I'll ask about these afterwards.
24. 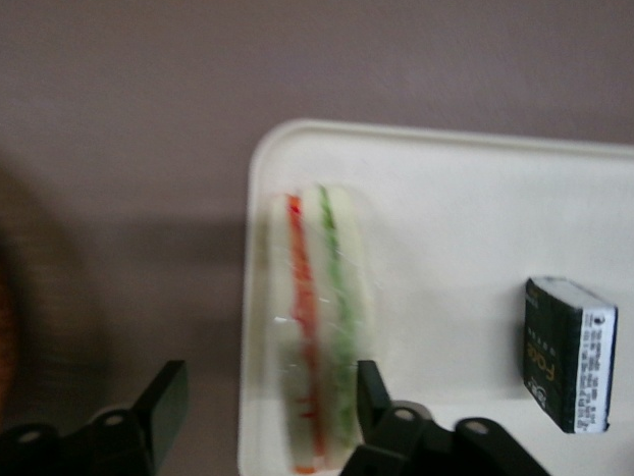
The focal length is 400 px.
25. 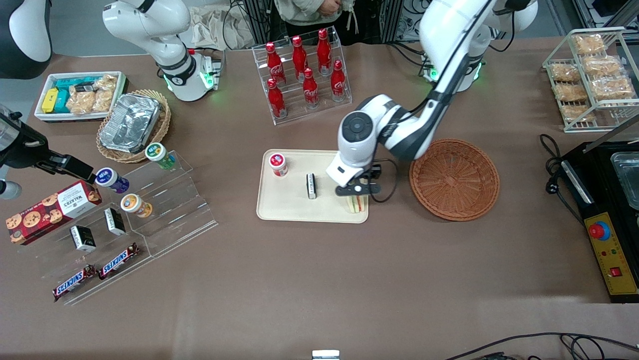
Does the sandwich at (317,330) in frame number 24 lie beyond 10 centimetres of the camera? Yes.
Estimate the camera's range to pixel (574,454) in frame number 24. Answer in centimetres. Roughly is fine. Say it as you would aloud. Twenty-eight centimetres.
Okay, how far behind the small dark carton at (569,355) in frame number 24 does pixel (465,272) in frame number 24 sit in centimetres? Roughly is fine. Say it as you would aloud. Four centimetres.
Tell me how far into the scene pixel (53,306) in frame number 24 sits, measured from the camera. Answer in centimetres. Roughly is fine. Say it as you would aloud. Twenty-seven centimetres.
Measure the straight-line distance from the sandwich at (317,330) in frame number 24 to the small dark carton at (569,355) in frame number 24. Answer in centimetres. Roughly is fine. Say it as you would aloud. Fourteen centimetres.
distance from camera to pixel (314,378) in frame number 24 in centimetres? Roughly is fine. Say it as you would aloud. Nineteen centimetres.
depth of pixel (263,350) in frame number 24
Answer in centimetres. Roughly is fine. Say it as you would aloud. Twenty-seven centimetres.
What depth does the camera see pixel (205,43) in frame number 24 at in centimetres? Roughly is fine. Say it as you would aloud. Twenty-four centimetres.
